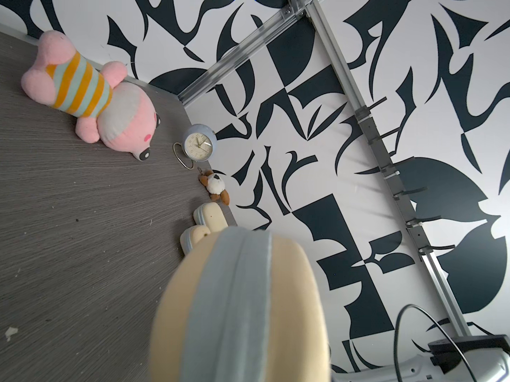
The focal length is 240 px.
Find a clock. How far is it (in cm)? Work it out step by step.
Pixel: (198, 136)
Edges: (183, 135), (208, 157)
Size in the image = sqrt((208 - 183)**2 + (157 - 135)**2) = 33 px
True size ~ 8.2 cm
Depth = focal length * true size / size in the image = 240 * 8.2 / 33 = 59.6 cm
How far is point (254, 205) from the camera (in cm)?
79.6
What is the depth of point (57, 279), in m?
0.278
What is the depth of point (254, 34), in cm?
68.8
